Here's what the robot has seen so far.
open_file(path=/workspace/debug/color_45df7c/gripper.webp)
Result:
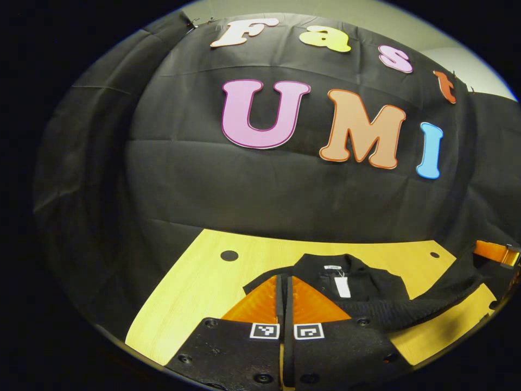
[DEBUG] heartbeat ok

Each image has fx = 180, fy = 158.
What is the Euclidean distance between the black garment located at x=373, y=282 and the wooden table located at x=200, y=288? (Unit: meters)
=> 0.411 metres.
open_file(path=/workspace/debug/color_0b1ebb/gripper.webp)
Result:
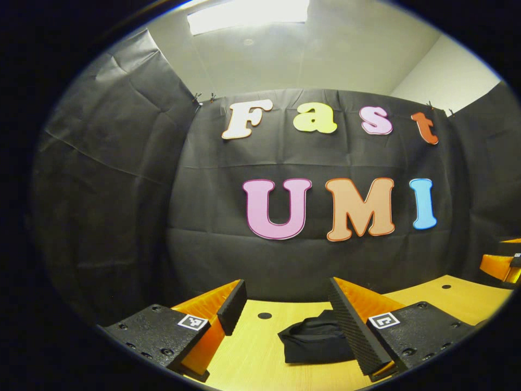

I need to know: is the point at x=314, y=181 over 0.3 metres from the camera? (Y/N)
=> Y.
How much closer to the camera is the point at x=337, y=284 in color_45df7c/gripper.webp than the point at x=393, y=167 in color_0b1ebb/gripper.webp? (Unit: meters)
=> 0.289 metres.
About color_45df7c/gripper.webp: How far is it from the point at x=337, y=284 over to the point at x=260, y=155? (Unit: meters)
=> 0.477 metres.
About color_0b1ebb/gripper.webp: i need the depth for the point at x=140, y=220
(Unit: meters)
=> 0.610 metres.
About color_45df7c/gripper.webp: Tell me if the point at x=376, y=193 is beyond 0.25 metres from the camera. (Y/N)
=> Y.
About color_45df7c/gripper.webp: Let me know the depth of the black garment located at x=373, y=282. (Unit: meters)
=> 0.299 metres.
